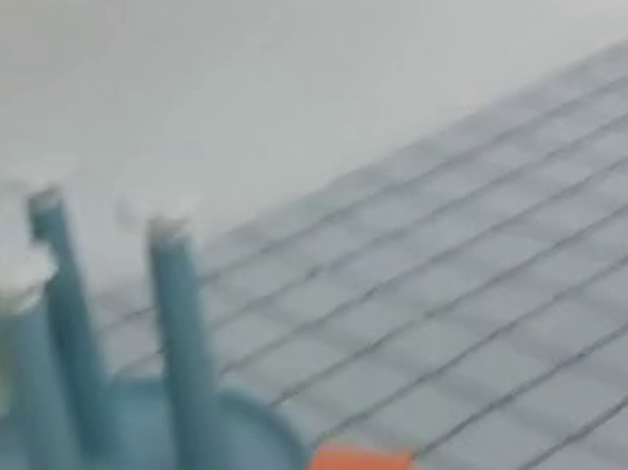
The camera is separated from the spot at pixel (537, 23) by 1073 millimeters.
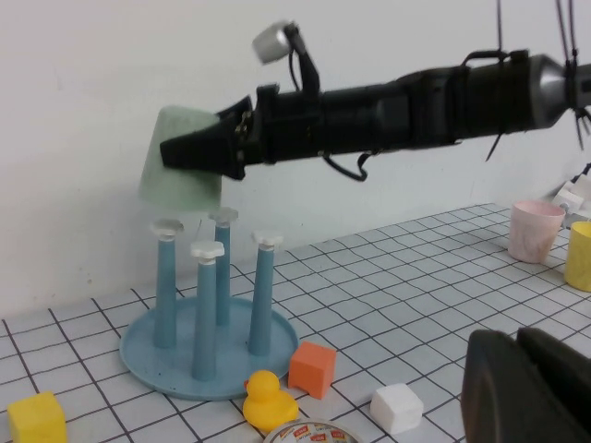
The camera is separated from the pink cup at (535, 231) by 949 millimeters.
